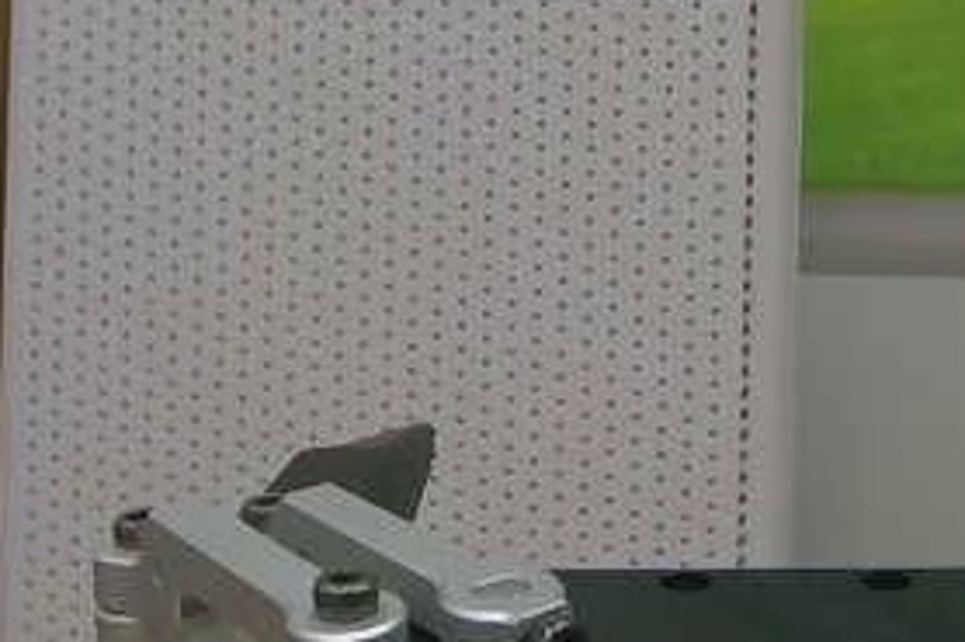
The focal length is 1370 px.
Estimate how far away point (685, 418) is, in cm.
89.8
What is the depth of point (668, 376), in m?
0.899
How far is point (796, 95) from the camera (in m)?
0.930
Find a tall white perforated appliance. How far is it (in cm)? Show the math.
Position in the image: (407, 81)
Edge pixels: (5, 361), (789, 375)
Size in the image = √((789 - 5)² + (375 - 361)²) = 784 px
Physical size ≈ 55.0 cm
Distance from the camera = focal length × physical size / size in the image = 1370 × 55.0 / 784 = 96.1 cm
